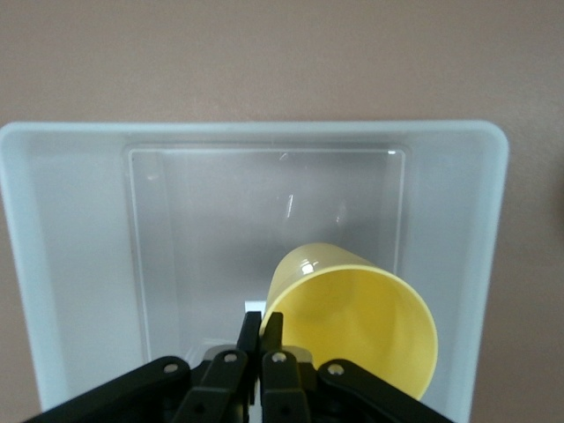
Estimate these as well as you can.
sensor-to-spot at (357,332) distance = 8.2 inches
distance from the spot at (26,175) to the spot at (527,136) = 12.7 inches
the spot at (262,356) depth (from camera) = 5.0 inches
